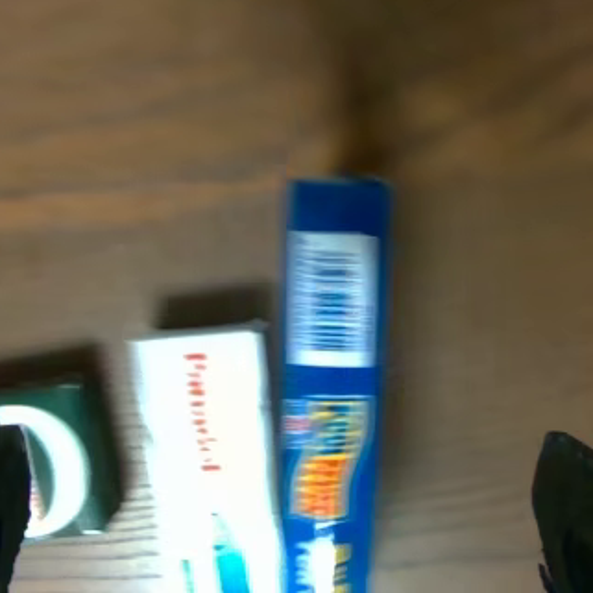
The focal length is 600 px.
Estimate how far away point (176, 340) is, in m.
0.23
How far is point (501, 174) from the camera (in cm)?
24.6
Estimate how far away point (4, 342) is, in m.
0.27
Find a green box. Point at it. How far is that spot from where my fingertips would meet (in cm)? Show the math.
Where the fingertips would meet: at (279, 478), depth ~ 9.5 cm
Green box: at (58, 411), depth ~ 24.1 cm
Ahead = object depth - fingertip depth = 24.1 - 9.5 = 14.6 cm
Right of the fingertips ~ -9.0 cm
Down from the fingertips ~ 2.7 cm
Straight-line distance = sqrt(ahead**2 + right**2 + down**2) = sqrt(14.6**2 + (-9.0)**2 + 2.7**2) = 17.4 cm
